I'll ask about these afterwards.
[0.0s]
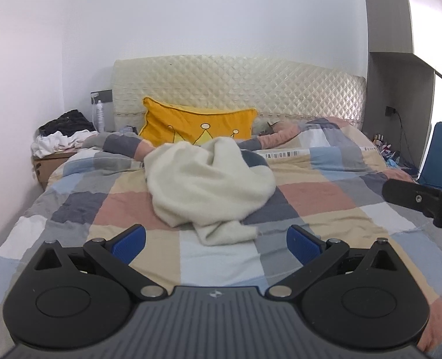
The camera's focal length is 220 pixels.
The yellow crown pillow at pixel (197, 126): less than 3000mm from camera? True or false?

True.

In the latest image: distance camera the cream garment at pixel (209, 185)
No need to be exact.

Approx. 597mm.

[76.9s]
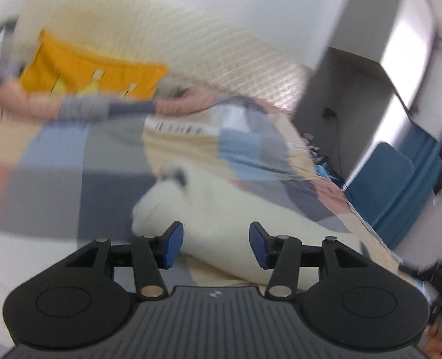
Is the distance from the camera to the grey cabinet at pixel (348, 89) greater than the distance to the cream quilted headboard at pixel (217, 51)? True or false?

True.

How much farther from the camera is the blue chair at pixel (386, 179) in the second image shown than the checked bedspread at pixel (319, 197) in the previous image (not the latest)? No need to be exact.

491mm.

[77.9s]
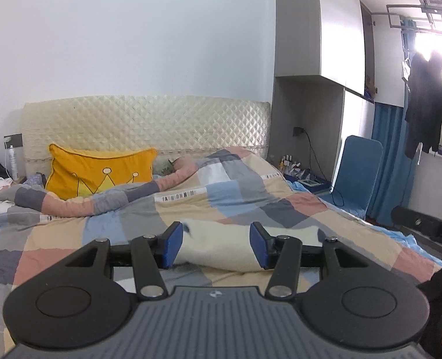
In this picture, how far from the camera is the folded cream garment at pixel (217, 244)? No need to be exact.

Approx. 622mm.

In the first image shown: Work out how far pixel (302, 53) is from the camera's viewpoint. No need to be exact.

Approx. 1261mm.

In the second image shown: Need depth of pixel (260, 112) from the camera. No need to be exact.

Approx. 977mm.

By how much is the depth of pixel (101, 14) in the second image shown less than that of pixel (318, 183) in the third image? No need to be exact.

937mm.

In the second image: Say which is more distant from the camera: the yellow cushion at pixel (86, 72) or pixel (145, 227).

The yellow cushion at pixel (86, 72).

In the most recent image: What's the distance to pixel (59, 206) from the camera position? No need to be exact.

Approx. 726mm.

